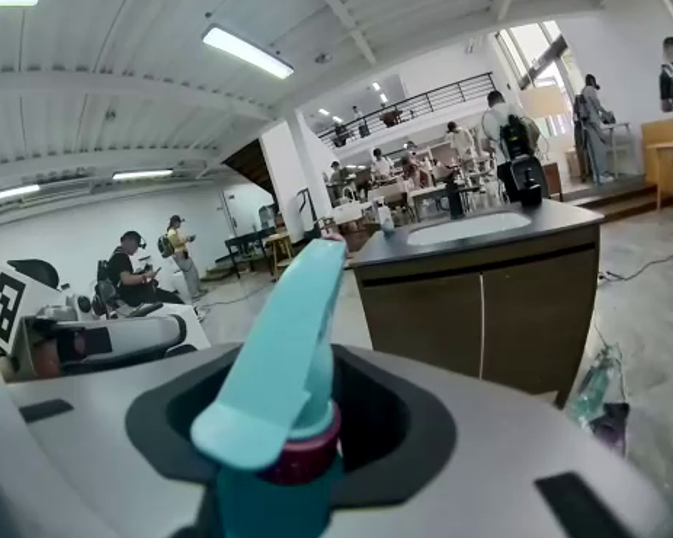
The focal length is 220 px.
**What's the camera depth reading for the surface at (170,297) in meters? Roughly is fine.**
2.1

**I need to know which of the surface at (258,165) and the surface at (191,71) is farther from the camera.**
surface at (258,165)

**How far is the surface at (454,252) from the surface at (208,205) in meters? Roughly is fine.**
5.9

**Which lies at a shorter distance from the camera: the surface at (208,205) or the surface at (246,310)?**
surface at (246,310)

**Report the depth value at the surface at (454,252). (Unit: meters) Roughly is fine.**
0.6

**How far are the surface at (191,71) and the surface at (246,310) from each other in meters? Roughly is fine.**
3.1

**Does the gap between the lens and the surface at (272,172) exceed 2.1 m? True or false?**
true

